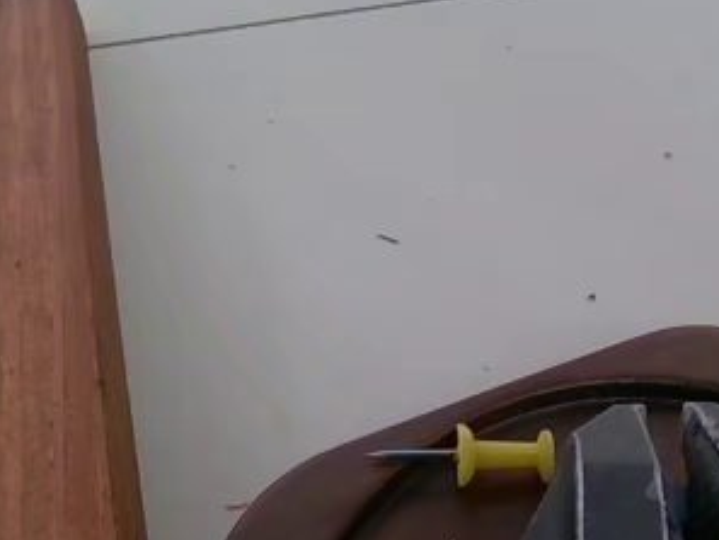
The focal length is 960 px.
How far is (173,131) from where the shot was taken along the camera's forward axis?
0.207 meters

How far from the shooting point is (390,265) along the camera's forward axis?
0.173 m

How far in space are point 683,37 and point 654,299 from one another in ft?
0.307

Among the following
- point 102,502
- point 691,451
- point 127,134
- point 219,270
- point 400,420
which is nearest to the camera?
point 691,451

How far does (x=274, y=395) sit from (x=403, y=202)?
0.052m

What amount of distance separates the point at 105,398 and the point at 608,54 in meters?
0.146

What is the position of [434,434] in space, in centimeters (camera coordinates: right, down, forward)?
(1.1, 2.3, 13.4)

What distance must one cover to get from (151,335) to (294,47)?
0.095 metres

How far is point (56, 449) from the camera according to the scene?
129mm

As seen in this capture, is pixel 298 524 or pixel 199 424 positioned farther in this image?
pixel 199 424

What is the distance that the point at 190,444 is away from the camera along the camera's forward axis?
0.146 meters

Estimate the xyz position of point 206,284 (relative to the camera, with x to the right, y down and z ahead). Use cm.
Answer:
(-2.6, 0.3, 17.1)

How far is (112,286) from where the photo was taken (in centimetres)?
17.0

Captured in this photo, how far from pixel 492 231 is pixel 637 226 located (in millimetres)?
28

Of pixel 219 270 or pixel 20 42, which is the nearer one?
pixel 219 270

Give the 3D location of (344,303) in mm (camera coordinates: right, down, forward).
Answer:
(-2, 6, 166)

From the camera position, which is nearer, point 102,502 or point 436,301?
point 102,502

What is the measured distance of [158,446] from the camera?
0.478 ft

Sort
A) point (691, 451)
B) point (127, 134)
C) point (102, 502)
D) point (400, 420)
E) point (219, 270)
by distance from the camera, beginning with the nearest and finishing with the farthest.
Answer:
point (691, 451)
point (102, 502)
point (400, 420)
point (219, 270)
point (127, 134)

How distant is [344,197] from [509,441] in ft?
0.231

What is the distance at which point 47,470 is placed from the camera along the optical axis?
126 millimetres

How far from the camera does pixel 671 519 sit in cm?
7.1

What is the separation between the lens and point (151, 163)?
7.80 inches
